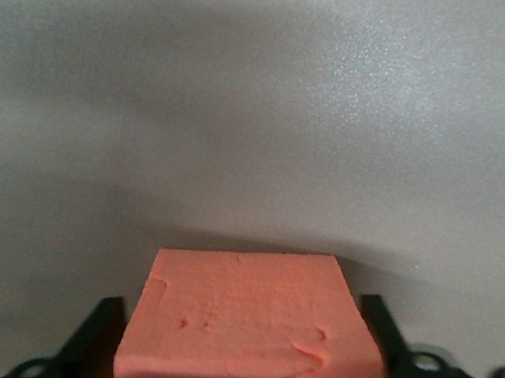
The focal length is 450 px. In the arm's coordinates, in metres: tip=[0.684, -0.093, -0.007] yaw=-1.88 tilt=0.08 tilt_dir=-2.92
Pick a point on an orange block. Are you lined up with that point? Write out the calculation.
Orange block: pixel (241, 340)
Going straight down, the gripper lands at: (244, 315)
Error right in the image ≈ 0.000 m
Error up in the image ≈ 0.022 m (measured parallel to the ground, though from here the point appears below the landing spot)
Image right, in the arm's axes = (cos(yaw), sin(yaw)) = (cos(-1.88), sin(-1.88)) = (-0.304, -0.953)
Image up, in the arm's axes = (-sin(yaw), cos(yaw)) = (0.953, -0.304)
Move = error right × image right + error up × image up = 0.000 × (-0.304, -0.953) + 0.022 × (0.953, -0.304) = (0.021, -0.007) m
New position = tip + move = (0.684, -0.093) + (0.021, -0.007) = (0.705, -0.100) m
Distance to move = √(0.021² + (-0.007)²) = 0.022 m
Lined up (within 0.02 m)? 0.022 ≥ 0.02, so no
